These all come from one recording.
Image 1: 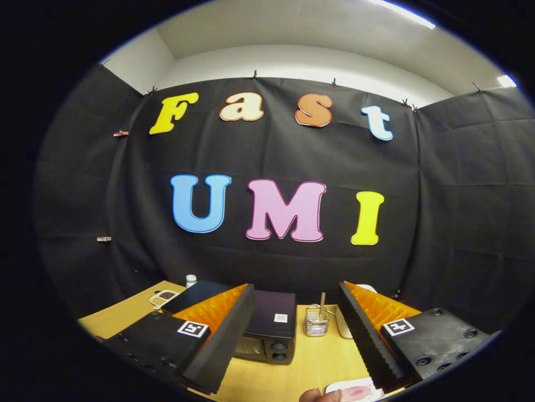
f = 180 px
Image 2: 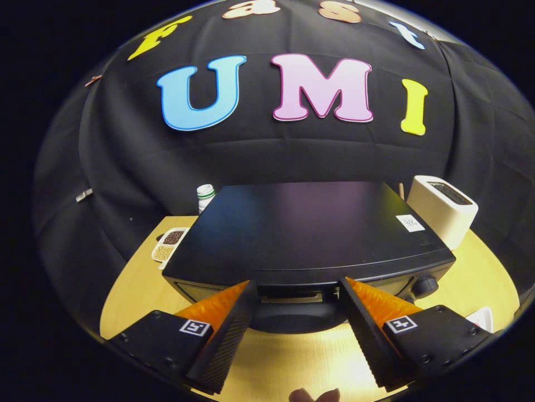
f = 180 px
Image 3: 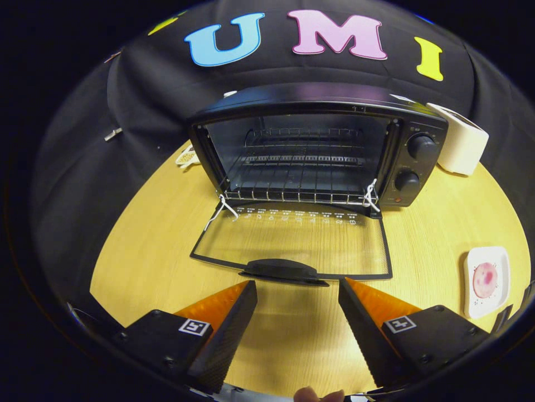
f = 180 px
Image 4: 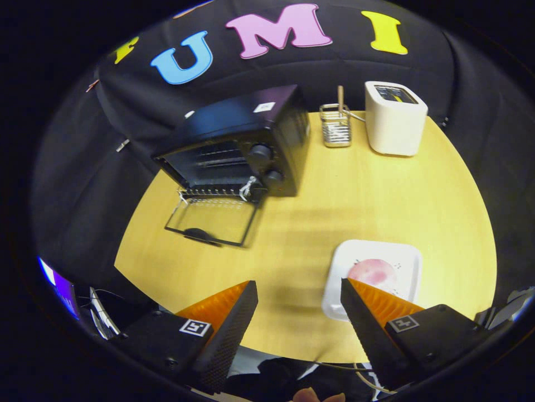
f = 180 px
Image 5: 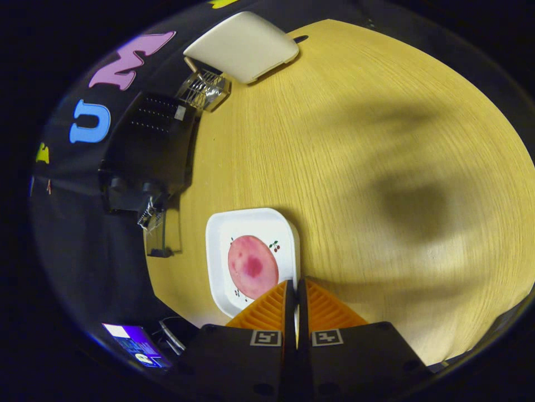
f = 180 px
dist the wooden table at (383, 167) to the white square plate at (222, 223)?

7.8 in.

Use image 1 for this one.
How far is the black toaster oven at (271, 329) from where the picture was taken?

11.9 in.

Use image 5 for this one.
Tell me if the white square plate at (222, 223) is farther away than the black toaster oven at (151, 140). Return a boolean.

False

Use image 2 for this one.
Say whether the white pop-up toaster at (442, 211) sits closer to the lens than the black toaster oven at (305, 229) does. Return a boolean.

False

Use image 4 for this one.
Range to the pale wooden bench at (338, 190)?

14.3 in.

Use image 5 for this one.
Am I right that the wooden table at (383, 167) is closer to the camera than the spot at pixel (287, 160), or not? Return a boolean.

True

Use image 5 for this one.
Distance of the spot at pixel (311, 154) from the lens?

6.7 in.

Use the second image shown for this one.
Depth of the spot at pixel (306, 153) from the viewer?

24.4 in.

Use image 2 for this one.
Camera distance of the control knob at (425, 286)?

4.6 in.

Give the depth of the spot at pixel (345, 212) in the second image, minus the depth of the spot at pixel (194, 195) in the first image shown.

-25.7 in.

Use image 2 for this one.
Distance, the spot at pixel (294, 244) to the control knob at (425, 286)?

6.2 in.

